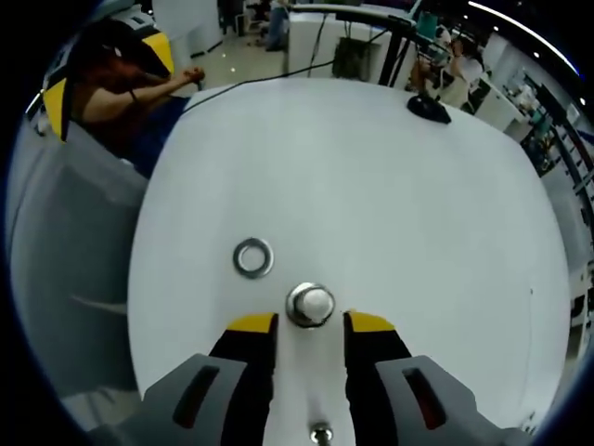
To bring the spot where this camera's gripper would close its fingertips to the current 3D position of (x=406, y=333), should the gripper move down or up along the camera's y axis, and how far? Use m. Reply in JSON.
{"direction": "down", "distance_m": 0.035}

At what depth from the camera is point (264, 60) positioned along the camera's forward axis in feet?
6.79

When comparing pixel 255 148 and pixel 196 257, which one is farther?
pixel 255 148

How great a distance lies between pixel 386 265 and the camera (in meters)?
0.17

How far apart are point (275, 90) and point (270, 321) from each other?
349 mm

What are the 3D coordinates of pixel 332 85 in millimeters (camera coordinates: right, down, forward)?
(54, -267, 303)

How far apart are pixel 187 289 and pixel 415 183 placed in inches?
10.80

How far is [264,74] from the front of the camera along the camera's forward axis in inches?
71.42

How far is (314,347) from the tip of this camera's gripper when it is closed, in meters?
0.04

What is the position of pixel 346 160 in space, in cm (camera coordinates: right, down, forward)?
(5.0, -7.8, 21.9)

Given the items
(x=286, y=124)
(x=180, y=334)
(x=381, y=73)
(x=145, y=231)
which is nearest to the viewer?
(x=180, y=334)

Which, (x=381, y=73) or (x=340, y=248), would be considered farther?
(x=381, y=73)

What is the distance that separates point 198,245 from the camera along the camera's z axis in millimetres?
169

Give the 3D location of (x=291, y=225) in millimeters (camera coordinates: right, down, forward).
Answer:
(-11, -1, 182)

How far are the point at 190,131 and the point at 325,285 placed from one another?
283 mm

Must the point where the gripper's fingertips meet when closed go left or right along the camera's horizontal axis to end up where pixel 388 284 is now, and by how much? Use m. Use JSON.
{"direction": "right", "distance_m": 0.072}

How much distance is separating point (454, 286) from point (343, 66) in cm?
223.5

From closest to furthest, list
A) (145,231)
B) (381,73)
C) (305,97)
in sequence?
(145,231) → (305,97) → (381,73)

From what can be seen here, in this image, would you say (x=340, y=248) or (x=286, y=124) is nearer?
(x=340, y=248)

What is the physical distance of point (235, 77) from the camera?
1.80 m

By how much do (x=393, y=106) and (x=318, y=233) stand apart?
0.30m

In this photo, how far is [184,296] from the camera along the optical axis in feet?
0.48

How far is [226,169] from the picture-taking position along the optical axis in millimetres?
207

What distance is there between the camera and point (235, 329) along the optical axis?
80mm

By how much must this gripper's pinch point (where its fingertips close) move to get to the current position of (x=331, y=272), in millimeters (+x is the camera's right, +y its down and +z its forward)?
(20, -22, 40)

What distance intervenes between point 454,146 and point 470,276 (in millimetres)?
241

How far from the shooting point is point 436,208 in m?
0.20
